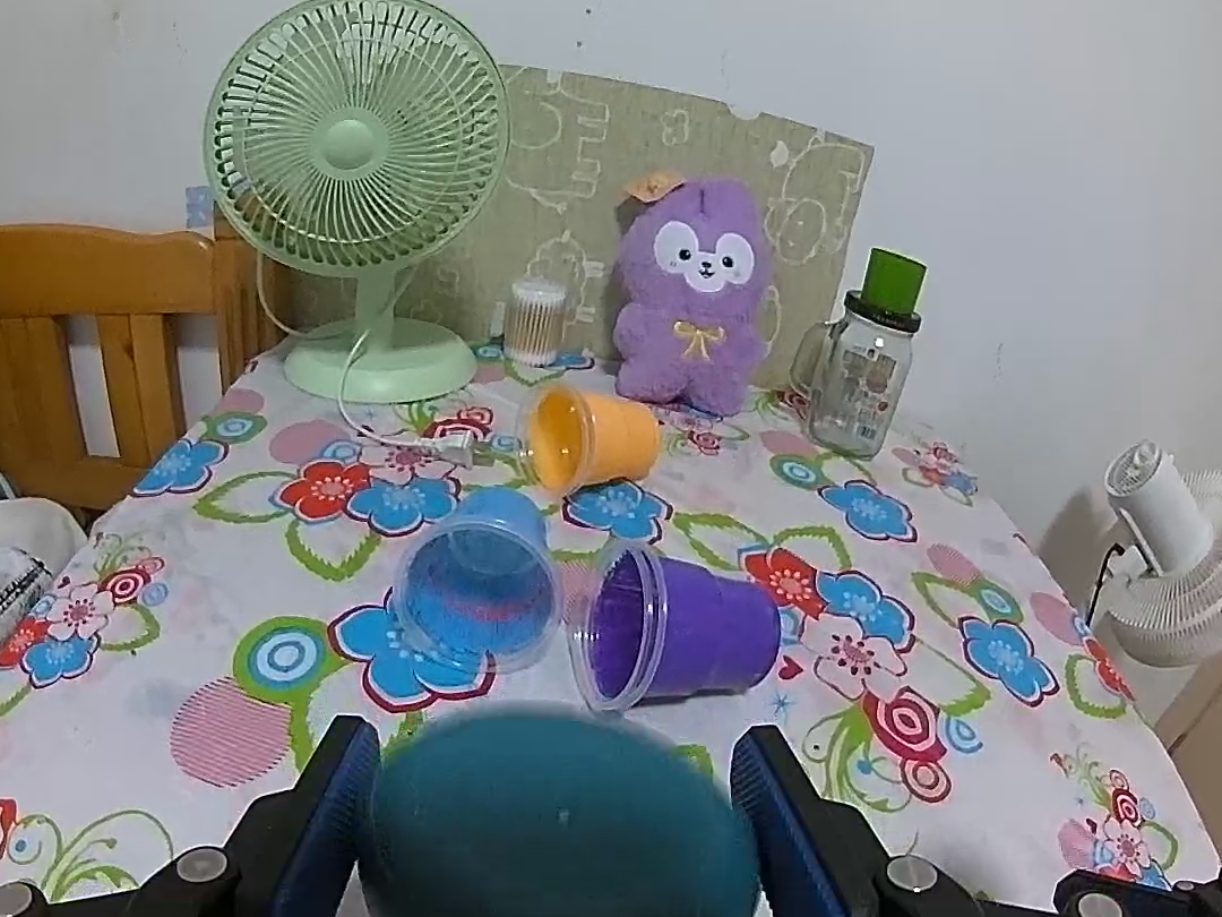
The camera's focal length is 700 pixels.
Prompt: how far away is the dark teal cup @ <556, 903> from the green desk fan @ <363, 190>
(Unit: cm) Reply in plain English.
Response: Straight-line distance, the green desk fan to the dark teal cup @ <556, 903>: 45.9 centimeters.

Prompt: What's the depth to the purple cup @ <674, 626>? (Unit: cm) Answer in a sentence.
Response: The depth of the purple cup @ <674, 626> is 28.5 centimeters.

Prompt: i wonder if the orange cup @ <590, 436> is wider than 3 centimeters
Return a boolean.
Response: True

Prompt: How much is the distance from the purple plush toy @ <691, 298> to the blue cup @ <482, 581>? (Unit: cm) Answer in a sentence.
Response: The distance from the purple plush toy to the blue cup @ <482, 581> is 35.0 centimeters.

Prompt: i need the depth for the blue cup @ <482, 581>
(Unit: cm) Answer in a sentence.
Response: The range from the camera to the blue cup @ <482, 581> is 35.9 centimeters.

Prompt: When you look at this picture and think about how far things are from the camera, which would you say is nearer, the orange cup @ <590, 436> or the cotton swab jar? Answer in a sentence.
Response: Looking at the orange cup @ <590, 436> and the cotton swab jar, the camera sits closer to the orange cup.

